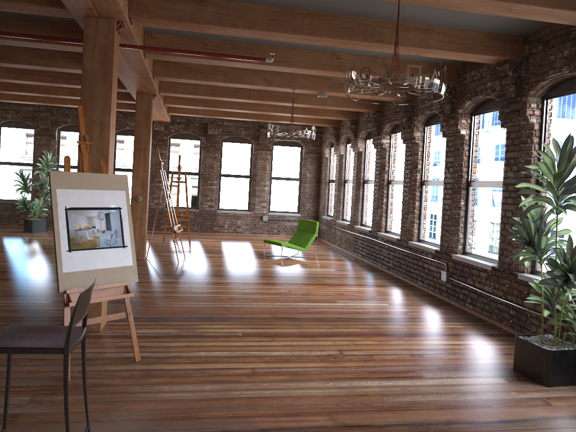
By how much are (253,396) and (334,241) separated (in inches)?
372

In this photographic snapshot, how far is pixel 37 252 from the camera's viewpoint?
9.52 meters

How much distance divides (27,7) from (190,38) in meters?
2.07

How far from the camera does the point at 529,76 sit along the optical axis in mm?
5596

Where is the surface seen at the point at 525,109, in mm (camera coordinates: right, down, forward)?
(2681, -945, 5635)

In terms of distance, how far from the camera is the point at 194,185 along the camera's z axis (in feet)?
46.9

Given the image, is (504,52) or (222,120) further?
(222,120)

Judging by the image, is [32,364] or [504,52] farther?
[504,52]

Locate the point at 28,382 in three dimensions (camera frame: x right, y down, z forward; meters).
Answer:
(-1.91, 1.39, 3.67)

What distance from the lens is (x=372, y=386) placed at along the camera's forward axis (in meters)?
3.94

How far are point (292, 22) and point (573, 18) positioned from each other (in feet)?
8.51

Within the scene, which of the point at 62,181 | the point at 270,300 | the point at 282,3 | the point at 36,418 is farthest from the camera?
the point at 270,300

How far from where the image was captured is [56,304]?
585 centimetres

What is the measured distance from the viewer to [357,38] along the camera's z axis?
534 centimetres

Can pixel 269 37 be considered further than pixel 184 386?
Yes

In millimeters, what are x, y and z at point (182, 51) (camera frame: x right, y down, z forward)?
(-1227, -1646, 5795)

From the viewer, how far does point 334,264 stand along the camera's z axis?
1003 cm

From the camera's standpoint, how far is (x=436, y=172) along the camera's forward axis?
811 cm

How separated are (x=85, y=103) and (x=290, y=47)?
2.92 m

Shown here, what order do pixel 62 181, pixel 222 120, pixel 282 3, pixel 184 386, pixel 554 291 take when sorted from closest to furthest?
pixel 184 386, pixel 62 181, pixel 554 291, pixel 282 3, pixel 222 120

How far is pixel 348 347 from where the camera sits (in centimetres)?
485

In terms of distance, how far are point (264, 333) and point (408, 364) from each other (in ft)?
4.93

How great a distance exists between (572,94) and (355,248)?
662cm
